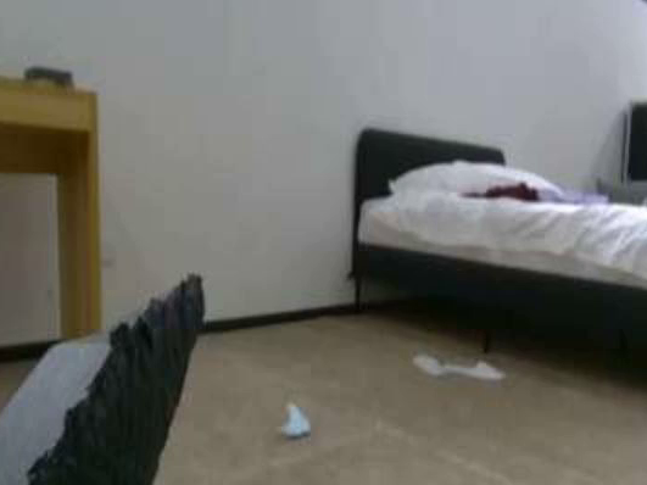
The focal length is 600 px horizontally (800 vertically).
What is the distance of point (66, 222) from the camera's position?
2.436 meters

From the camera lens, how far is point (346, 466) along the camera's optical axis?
160.3 centimetres

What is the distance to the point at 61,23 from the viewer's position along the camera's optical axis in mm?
2558

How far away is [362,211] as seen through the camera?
3506 mm

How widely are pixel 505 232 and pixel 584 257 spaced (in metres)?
0.423

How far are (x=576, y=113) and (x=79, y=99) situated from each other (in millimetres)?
4123

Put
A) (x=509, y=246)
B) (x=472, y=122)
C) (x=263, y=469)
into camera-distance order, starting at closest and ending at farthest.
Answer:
(x=263, y=469) < (x=509, y=246) < (x=472, y=122)

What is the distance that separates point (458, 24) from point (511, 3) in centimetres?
62.1

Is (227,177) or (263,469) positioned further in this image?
(227,177)

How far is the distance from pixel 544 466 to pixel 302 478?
0.679 m

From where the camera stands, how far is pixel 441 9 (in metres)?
3.899

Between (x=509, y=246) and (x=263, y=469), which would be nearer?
(x=263, y=469)

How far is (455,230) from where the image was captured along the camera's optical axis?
2.928m

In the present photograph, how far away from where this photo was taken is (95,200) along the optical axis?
2239 mm

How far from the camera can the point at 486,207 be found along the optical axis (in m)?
2.846

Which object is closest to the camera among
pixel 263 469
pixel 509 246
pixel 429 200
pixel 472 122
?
pixel 263 469

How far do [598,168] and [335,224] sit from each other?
3091 millimetres

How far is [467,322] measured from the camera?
3.398 meters

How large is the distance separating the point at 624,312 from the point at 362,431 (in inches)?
45.72

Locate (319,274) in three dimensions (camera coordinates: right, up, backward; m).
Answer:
(-0.010, -0.141, -3.372)

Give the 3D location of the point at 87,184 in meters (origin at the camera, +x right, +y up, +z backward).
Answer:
(-0.825, 0.147, -2.234)

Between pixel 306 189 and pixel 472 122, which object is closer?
pixel 306 189

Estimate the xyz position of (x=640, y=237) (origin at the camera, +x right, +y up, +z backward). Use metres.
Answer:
(1.238, 0.020, -2.184)
